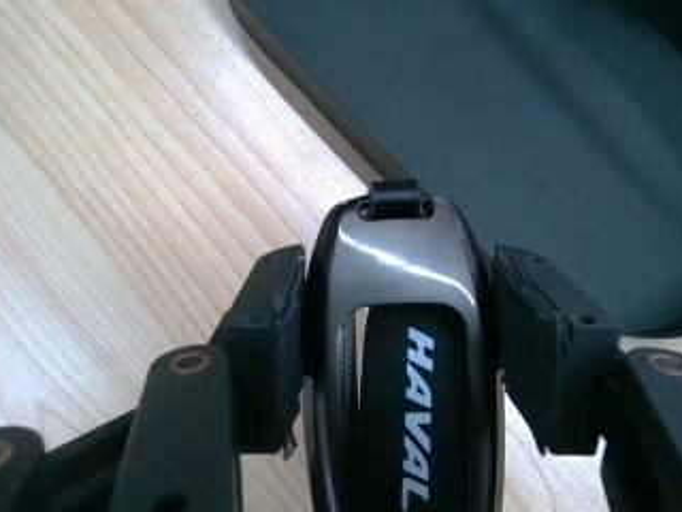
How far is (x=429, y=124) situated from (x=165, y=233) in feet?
0.409

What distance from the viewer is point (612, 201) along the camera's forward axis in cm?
19.9

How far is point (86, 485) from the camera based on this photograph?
62 millimetres

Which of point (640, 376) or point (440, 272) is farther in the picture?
point (440, 272)

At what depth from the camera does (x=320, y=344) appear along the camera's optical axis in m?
0.091

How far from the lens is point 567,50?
213 mm

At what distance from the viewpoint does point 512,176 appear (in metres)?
0.202

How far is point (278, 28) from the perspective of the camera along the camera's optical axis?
0.216 meters

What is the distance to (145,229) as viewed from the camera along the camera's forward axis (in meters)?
0.199

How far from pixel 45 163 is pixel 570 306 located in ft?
0.711

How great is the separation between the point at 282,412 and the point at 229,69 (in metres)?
0.180

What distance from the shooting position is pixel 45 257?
19.7 centimetres

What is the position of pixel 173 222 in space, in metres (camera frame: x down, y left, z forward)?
(-0.014, 0.071, 0.199)

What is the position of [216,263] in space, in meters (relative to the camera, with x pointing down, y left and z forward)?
(0.003, 0.052, 0.196)

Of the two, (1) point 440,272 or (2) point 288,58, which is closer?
(1) point 440,272

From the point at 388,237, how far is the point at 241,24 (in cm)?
16.7

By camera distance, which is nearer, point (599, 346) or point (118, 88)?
point (599, 346)

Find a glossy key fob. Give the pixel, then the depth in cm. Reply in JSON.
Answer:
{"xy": [399, 321], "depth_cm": 9.0}
